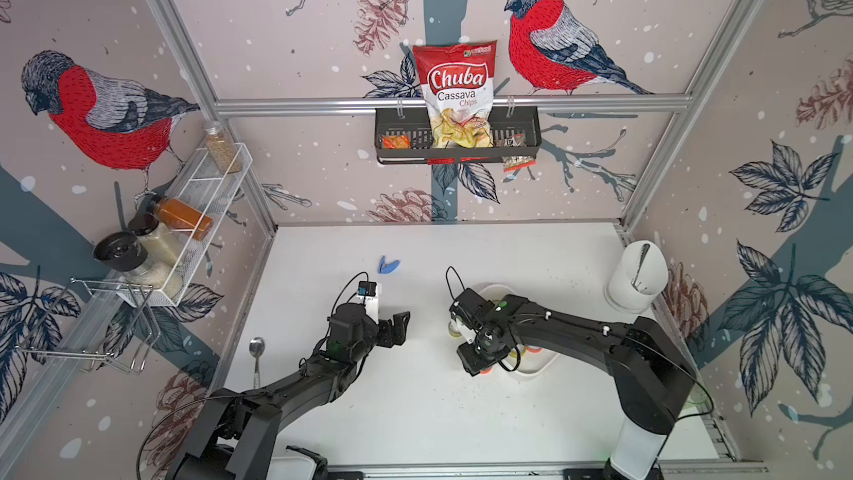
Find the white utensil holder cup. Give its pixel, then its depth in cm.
(639, 278), 97.6 cm
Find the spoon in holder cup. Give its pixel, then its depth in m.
(644, 252), 0.964 m
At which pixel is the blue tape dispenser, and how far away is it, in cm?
(385, 267), 109.2 cm
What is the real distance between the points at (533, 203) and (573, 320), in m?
0.724
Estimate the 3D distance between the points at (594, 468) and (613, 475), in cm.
11.9
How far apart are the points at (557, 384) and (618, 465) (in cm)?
26.5
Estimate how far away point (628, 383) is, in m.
0.465
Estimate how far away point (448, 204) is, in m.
1.231
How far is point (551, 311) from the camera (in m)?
0.593
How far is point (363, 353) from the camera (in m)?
0.749
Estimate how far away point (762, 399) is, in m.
0.784
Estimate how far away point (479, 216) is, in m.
1.253
